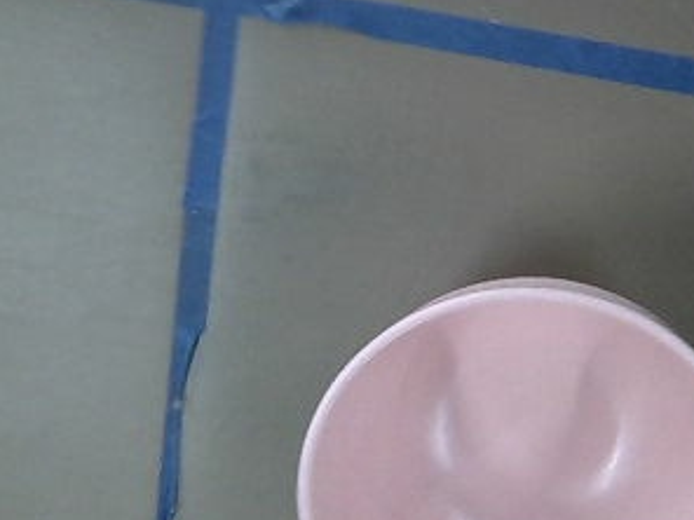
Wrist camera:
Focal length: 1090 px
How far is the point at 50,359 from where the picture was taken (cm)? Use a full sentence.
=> The point at 50,359 appears at a camera distance of 35.2 cm.
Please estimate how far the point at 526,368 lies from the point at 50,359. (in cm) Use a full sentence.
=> The estimated distance from the point at 50,359 to the point at 526,368 is 14.7 cm.
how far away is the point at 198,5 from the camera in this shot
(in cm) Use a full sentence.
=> Looking through the camera, the point at 198,5 is about 31.1 cm away.
